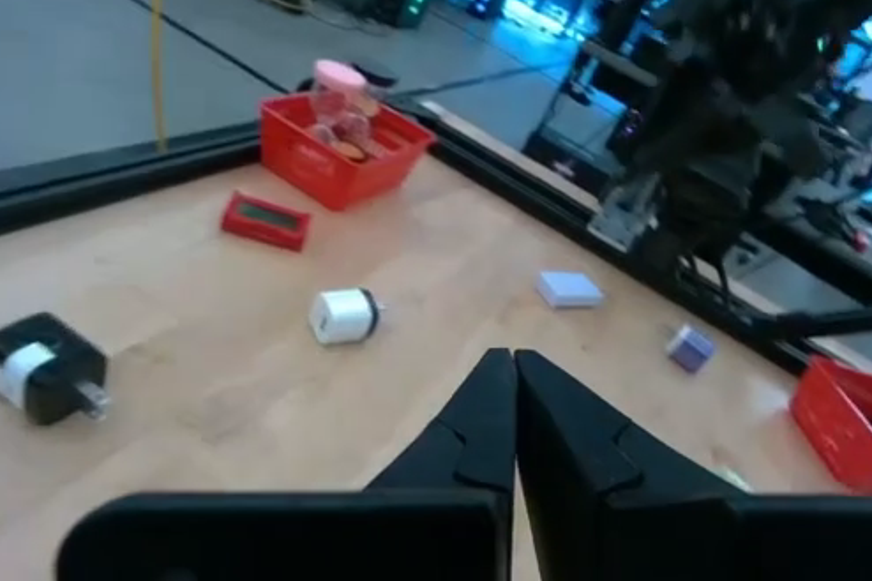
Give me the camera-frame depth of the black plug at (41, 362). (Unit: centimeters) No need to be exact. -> 24 centimeters
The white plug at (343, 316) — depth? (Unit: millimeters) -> 358 millimeters
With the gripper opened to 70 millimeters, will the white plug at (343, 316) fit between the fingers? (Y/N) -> Y
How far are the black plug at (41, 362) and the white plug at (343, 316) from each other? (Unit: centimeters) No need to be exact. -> 16 centimeters
